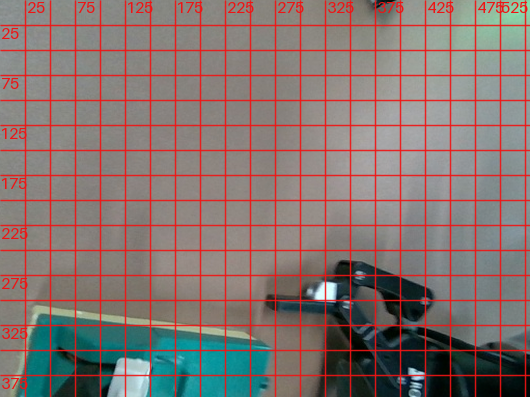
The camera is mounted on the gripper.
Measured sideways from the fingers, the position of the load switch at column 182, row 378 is 0.019 m left.
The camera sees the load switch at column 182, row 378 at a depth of 0.186 m.
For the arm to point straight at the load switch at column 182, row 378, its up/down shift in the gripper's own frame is 0.015 m down.
